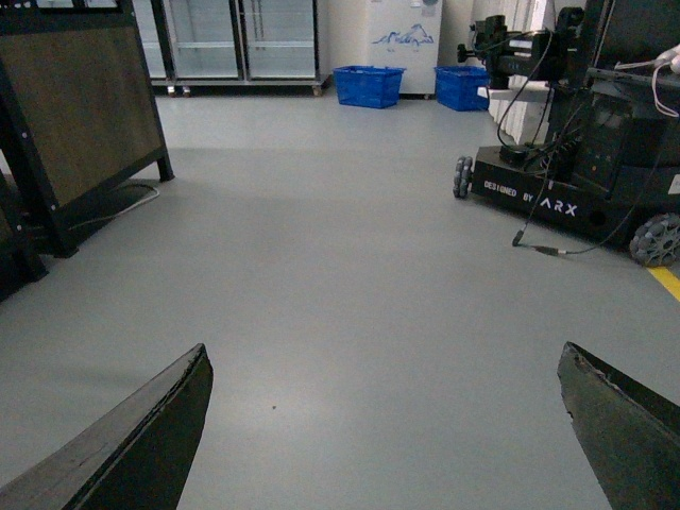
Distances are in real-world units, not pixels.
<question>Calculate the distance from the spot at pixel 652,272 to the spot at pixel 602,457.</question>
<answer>About 136.3 cm apart.</answer>
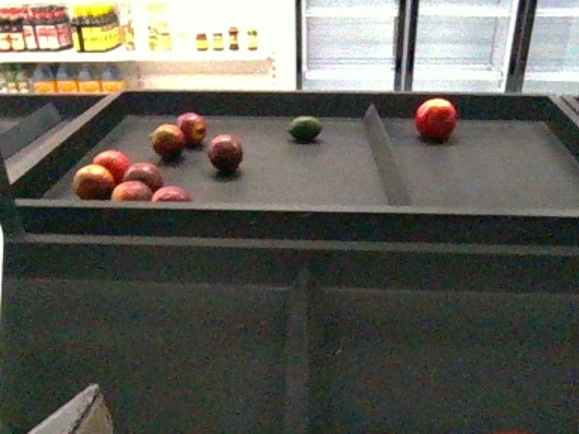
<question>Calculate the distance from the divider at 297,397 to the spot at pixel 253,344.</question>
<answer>About 13.5 cm apart.</answer>
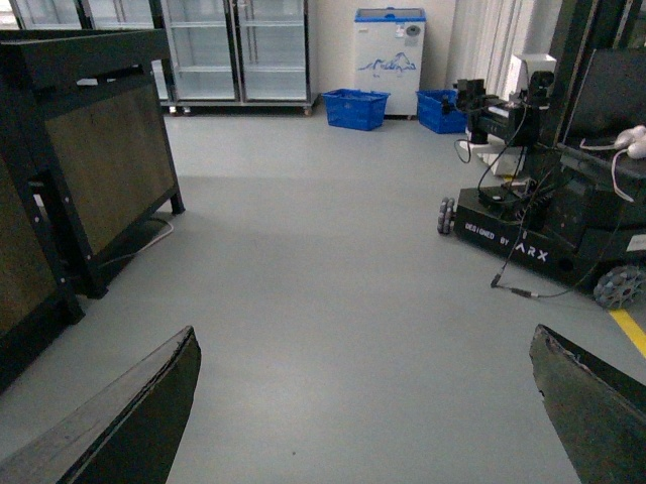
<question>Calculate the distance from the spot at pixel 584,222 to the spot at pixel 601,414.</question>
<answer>About 115.9 cm apart.</answer>
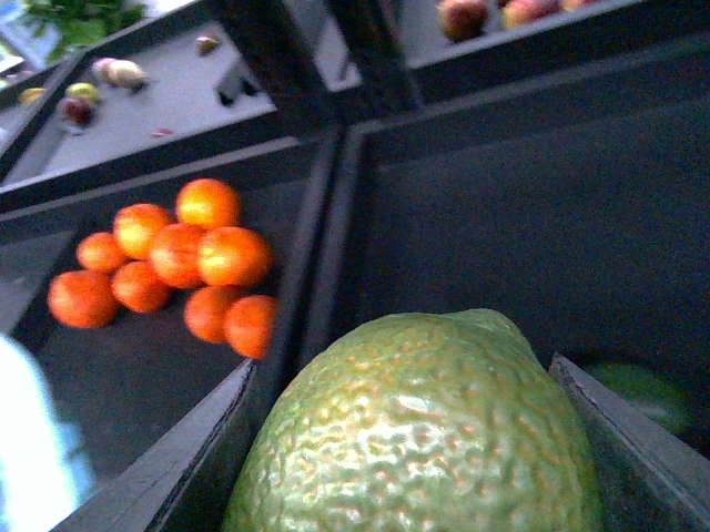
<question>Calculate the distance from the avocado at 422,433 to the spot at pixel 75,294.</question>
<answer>About 75.4 cm apart.</answer>
